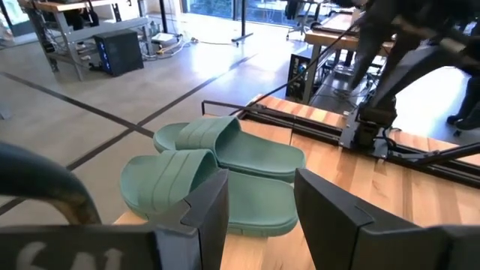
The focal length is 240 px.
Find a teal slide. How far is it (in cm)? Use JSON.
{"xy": [253, 156], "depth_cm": 40.2}
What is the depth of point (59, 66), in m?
3.501
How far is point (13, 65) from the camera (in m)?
3.474
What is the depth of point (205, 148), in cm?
37.5
